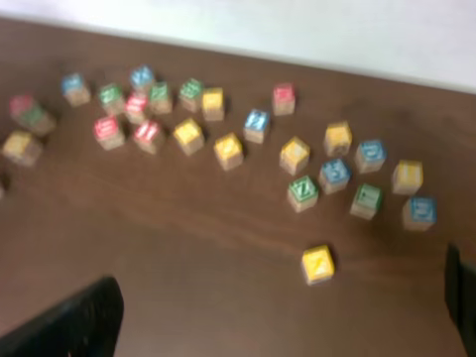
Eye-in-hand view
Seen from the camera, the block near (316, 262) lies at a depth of 0.380m.
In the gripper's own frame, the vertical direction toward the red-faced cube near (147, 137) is down.
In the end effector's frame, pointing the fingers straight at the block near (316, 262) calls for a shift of 0.047m right and 0.178m down.
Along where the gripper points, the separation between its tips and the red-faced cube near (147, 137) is 0.379m.
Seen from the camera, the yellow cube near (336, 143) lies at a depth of 0.464m.
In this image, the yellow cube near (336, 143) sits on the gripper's right.
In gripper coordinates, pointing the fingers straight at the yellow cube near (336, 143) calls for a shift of 0.085m right and 0.077m down.
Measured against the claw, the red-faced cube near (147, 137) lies left.
